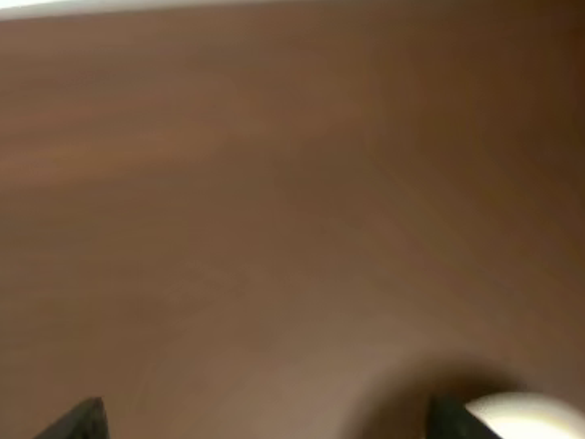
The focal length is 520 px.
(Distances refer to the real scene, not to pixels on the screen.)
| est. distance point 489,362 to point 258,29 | 35 centimeters |
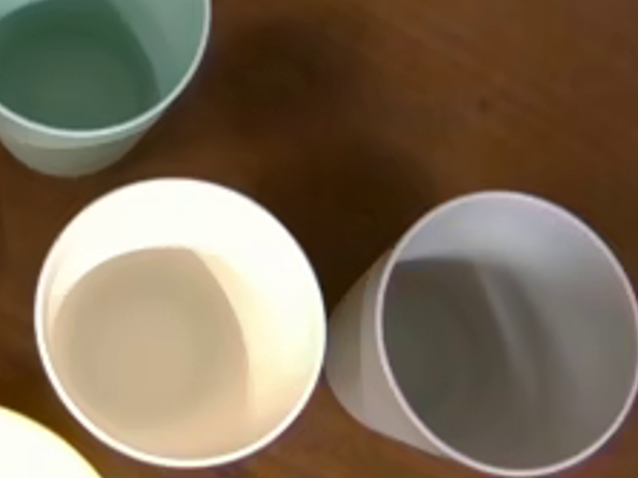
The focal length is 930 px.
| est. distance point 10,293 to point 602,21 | 26 centimeters |
